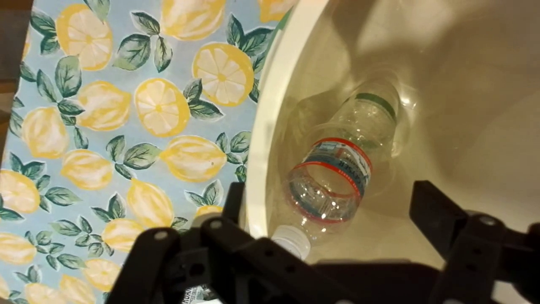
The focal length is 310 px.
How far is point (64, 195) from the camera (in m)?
0.490
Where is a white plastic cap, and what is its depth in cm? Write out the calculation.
Pixel: (289, 237)
Endpoints: (276, 228), (309, 250)
Apparent size = sqrt((309 - 276)^2 + (250 - 228)^2) = 40 px
Actual size: about 2.9 cm
Depth = focal length * actual size / apparent size = 310 * 2.9 / 40 = 22.5 cm
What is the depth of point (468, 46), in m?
0.307
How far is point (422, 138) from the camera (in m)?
0.364
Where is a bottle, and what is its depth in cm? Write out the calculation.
Pixel: (325, 184)
Endpoints: (310, 149), (367, 184)
Apparent size = sqrt((367 - 310)^2 + (184 - 149)^2) = 67 px
Actual size: about 5.8 cm
Depth = focal length * actual size / apparent size = 310 * 5.8 / 67 = 26.8 cm
